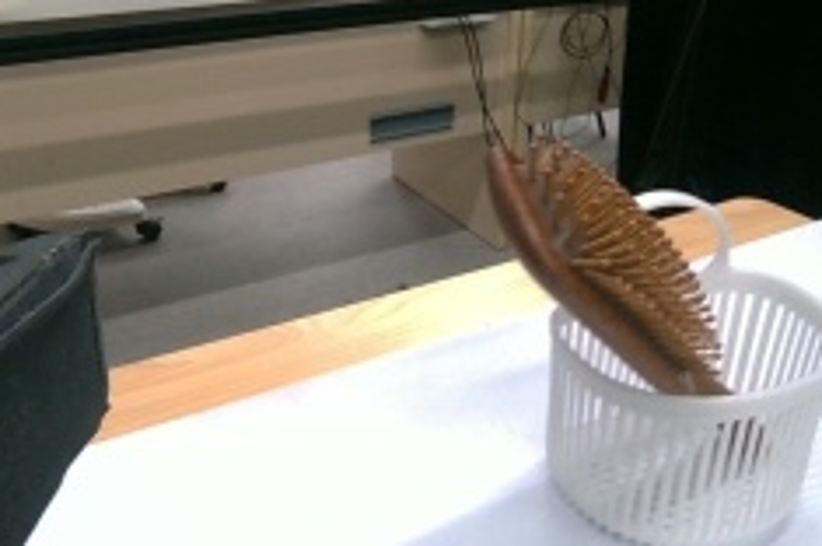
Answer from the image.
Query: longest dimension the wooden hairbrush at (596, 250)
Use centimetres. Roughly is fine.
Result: 13 cm.
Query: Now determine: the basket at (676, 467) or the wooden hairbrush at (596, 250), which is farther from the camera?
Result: The basket.
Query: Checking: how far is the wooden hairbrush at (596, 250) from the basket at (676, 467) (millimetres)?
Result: 120 mm.
